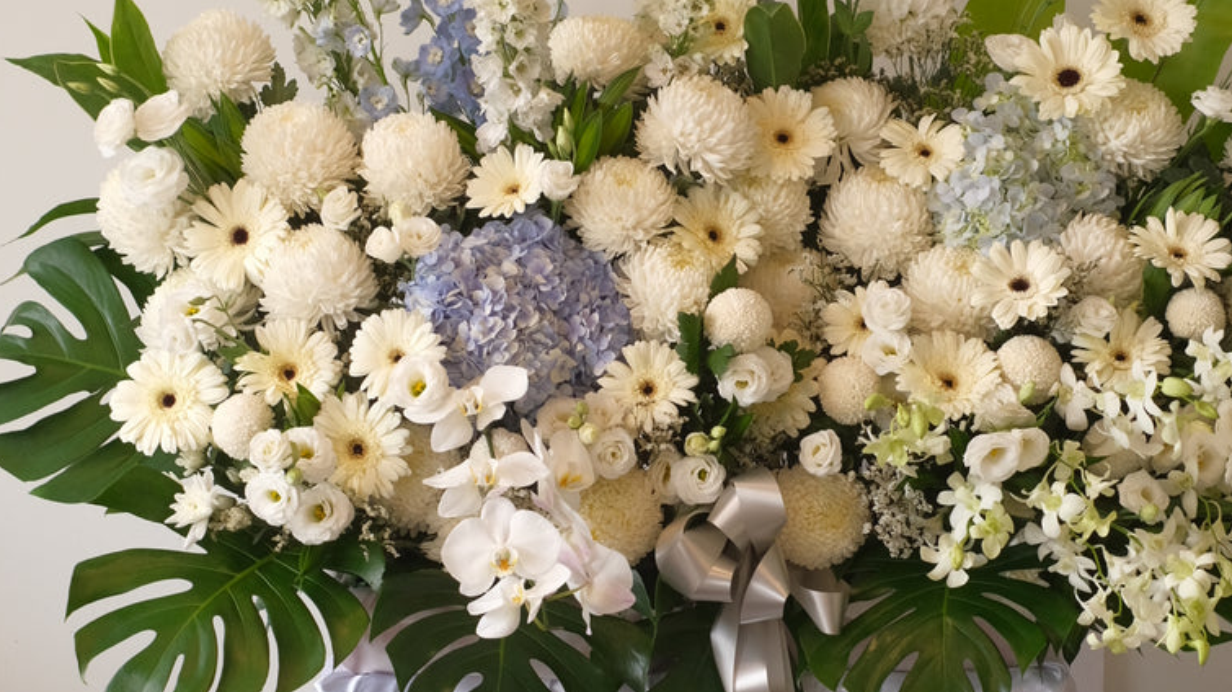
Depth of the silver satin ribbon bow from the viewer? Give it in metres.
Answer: 2.05
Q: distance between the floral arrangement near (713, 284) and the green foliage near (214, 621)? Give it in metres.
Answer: 0.50
